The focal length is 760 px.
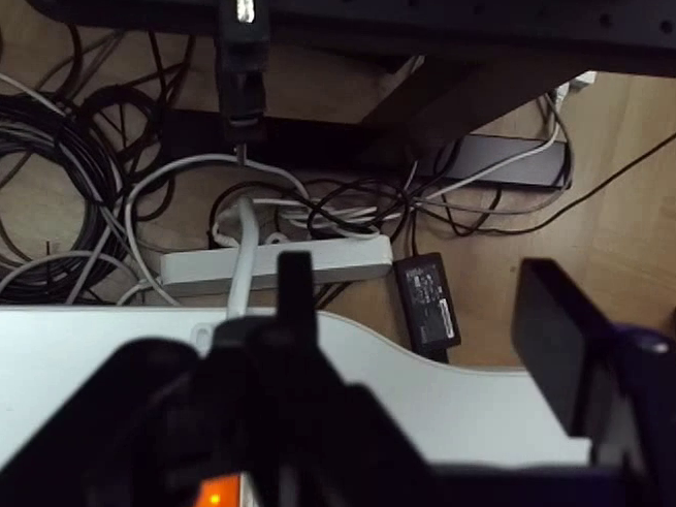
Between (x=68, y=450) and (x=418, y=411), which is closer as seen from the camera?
(x=68, y=450)

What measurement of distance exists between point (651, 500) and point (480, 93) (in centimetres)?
60.2

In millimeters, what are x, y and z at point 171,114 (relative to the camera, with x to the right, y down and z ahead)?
(-231, -194, 1029)

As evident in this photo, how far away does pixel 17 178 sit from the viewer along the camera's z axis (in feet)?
3.32

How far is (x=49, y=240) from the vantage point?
3.331 feet

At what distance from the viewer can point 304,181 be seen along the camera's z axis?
1.07m

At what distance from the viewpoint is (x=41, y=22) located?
3.321 ft

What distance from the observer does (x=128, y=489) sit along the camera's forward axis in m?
0.10

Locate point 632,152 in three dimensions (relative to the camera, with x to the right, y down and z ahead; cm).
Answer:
(45.5, -15.9, 121.0)

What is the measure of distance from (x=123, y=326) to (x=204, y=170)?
0.73 metres

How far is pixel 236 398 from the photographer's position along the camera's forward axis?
118 mm

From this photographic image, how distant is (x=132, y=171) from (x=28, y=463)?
0.98 m

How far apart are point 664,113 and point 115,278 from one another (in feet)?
2.88

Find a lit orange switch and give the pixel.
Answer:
(216, 501)

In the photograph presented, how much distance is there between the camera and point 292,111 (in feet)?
3.53

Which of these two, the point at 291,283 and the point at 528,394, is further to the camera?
the point at 528,394

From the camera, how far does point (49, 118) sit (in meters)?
1.00
